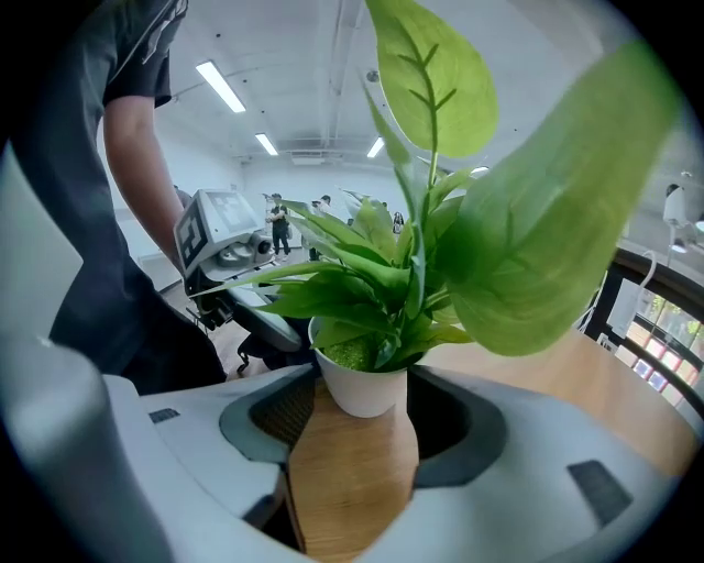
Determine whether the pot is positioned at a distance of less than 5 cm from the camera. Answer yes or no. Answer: No
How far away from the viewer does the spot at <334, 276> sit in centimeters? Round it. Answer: The camera's distance to the spot at <334, 276> comes out to 11 cm.
